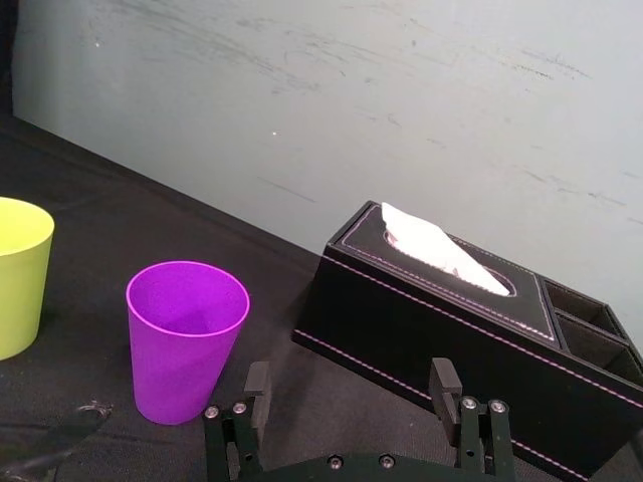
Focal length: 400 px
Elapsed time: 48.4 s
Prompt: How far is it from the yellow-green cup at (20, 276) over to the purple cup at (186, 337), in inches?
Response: About 4.0 inches

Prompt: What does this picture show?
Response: A dark gripper is in front of a yellow-green cup, a purple cup and a black tissue box on a dark cloth-like surface beside a scuffed pale wall.

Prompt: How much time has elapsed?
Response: 48.4 s

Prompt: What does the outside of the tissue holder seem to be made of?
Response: It seems to be covered in leather or imitation leather.

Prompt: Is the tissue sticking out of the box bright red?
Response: No, the tissue is white.

